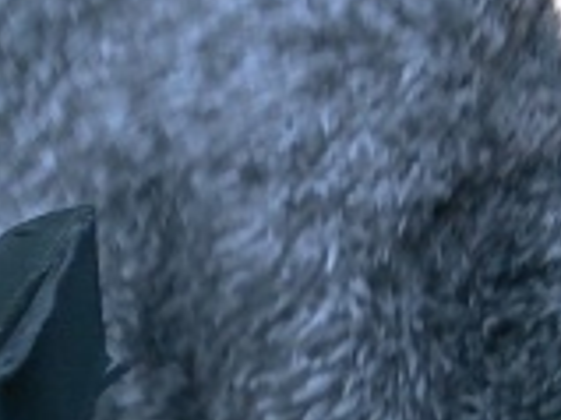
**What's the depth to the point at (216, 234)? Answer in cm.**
10.1 cm

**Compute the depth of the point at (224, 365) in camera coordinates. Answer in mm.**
95 mm

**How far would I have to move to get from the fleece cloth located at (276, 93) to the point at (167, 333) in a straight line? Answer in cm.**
3.8 cm

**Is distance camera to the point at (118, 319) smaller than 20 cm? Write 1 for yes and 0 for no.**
1

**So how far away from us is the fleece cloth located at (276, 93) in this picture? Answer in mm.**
112 mm

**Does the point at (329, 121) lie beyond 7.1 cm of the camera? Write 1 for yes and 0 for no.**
1

